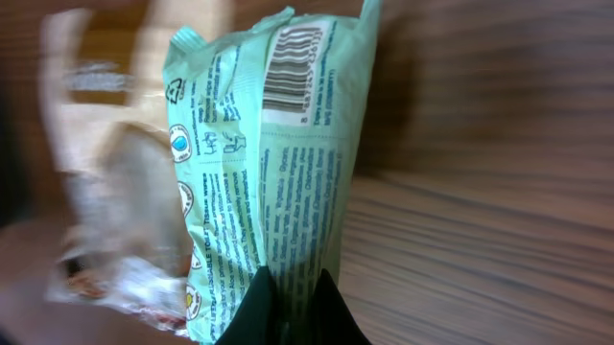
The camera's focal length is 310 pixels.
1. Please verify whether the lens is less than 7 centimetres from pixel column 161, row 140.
Nope.
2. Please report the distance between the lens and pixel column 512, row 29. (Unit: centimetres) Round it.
It's 11 centimetres away.
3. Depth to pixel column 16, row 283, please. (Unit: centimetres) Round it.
I'd estimate 47 centimetres.
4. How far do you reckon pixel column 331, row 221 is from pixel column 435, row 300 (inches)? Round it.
Close to 4 inches.
